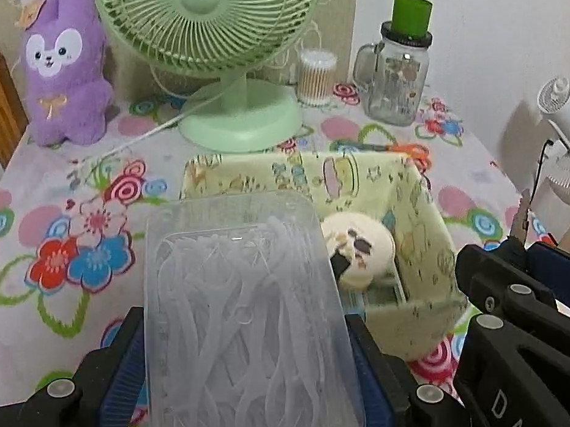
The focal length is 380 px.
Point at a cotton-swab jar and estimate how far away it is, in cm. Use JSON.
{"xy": [318, 66], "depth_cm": 49.8}
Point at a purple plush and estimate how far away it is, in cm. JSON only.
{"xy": [62, 46], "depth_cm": 42.1}
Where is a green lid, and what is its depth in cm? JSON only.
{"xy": [409, 16], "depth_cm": 39.4}
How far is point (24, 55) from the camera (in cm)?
43.2
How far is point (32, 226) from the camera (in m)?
0.394
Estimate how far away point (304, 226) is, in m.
0.125
